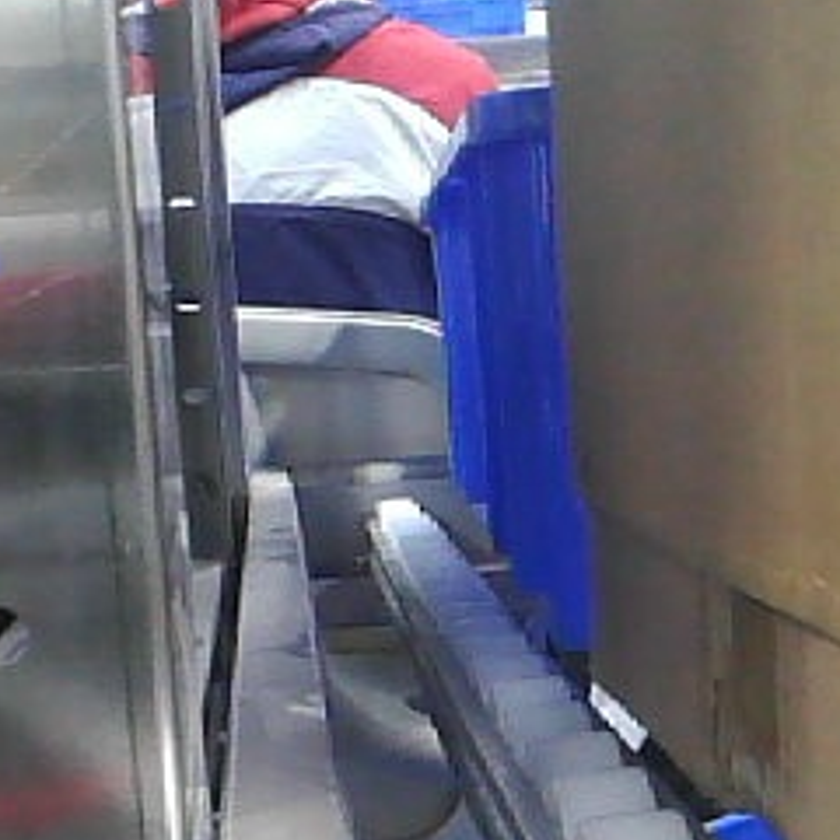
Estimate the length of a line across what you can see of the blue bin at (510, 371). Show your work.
Actual span ≈ 17.7 cm
Edges: (486, 99), (530, 591)
Span in pixels = sqrt((530 - 486)^2 + (591 - 99)^2) = 494 px
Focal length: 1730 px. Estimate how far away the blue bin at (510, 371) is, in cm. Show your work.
Depth = focal length * actual span / span in pixels = 1730 * 17.7 / 494 = 62.0 cm
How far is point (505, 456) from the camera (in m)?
0.606
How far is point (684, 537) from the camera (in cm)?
38.7
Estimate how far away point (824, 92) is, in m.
0.263
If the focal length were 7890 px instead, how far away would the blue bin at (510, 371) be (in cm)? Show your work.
Depth = focal length * actual span / span in pixels = 7890 * 17.7 / 494 = 282.7 cm
